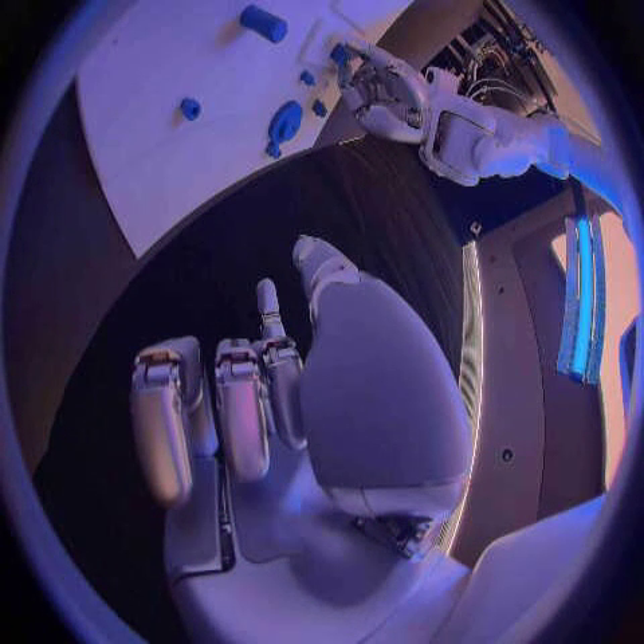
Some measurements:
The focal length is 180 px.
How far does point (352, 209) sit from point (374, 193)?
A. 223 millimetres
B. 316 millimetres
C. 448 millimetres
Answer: B
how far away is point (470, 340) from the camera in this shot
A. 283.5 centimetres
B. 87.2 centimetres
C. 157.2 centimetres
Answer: C
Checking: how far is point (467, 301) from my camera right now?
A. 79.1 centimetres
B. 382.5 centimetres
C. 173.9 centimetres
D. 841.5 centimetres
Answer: C
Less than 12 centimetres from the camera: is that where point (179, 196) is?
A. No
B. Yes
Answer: A
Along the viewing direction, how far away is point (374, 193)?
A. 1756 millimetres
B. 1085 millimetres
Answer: B
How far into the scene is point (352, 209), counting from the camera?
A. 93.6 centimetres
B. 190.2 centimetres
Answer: A
